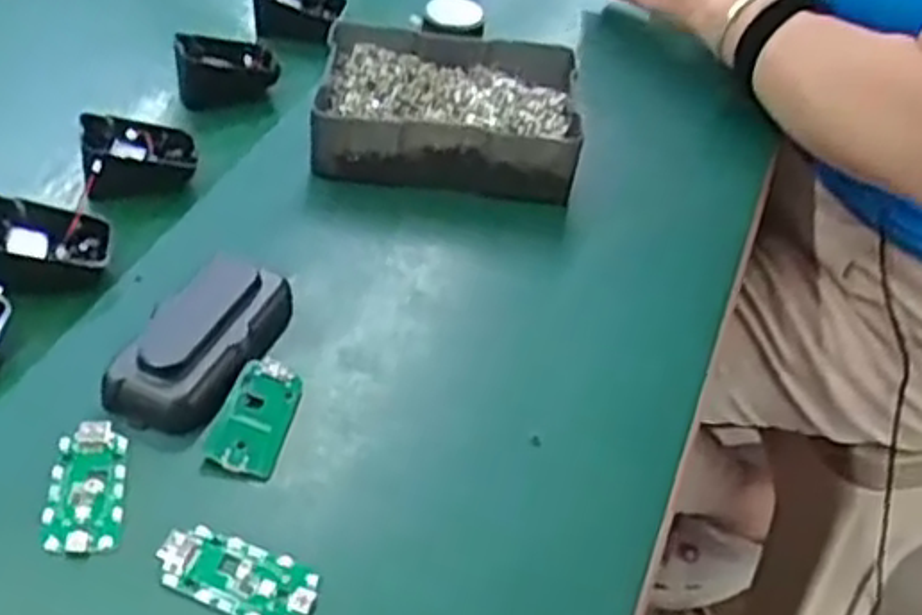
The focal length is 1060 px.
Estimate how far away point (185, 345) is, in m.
0.494
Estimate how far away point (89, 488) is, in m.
0.450
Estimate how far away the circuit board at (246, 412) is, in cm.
48.7
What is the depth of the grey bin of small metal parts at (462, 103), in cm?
66.7
